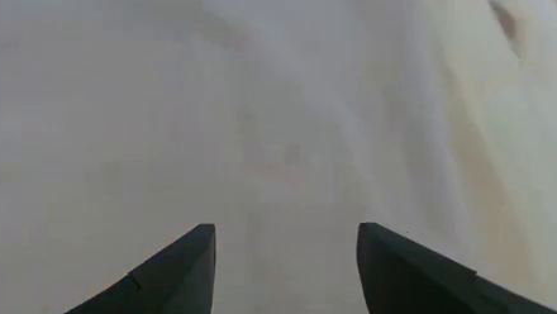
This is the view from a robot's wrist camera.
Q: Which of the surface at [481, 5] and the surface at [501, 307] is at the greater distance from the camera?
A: the surface at [481, 5]
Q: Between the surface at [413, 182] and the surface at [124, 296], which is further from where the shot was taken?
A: the surface at [413, 182]
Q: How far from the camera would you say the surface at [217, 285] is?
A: 0.167 m
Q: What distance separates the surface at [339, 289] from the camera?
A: 0.179 m
